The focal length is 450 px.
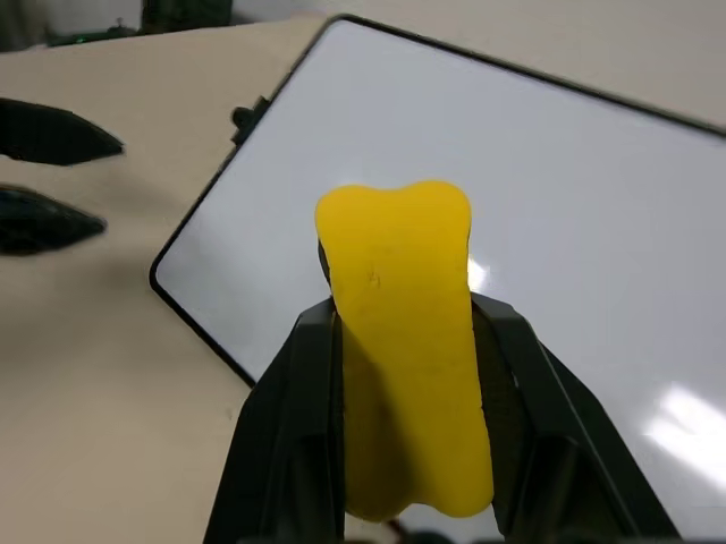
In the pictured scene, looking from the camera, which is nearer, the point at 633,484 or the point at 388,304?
the point at 633,484

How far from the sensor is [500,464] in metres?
0.074

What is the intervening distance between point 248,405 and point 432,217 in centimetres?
5.3

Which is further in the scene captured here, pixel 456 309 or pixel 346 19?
pixel 346 19

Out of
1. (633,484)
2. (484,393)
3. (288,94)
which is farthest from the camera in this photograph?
(288,94)

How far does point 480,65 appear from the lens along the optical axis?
19.6 cm

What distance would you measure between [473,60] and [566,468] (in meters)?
0.181

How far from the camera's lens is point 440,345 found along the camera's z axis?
3.30 inches

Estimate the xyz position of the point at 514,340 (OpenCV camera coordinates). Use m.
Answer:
(0.027, 0.012, 0.077)

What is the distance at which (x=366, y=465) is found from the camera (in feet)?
0.262

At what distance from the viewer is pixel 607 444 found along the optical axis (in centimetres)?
6.2

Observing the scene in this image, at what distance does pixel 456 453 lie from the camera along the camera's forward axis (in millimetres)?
79

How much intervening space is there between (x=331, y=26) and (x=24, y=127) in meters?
0.158

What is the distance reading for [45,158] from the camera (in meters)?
0.224

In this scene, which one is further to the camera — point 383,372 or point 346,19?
point 346,19

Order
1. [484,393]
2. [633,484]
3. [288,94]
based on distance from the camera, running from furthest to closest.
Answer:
[288,94], [484,393], [633,484]

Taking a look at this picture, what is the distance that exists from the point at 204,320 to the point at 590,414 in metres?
0.184

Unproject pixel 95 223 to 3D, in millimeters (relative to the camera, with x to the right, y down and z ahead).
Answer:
(-101, -19, 172)

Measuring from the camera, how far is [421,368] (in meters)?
0.083

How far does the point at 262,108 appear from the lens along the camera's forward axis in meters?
0.237

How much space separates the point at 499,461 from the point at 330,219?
0.056 metres

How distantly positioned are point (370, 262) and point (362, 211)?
12 mm

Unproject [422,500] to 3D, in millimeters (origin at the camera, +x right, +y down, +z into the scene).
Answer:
(11, 40, 78)
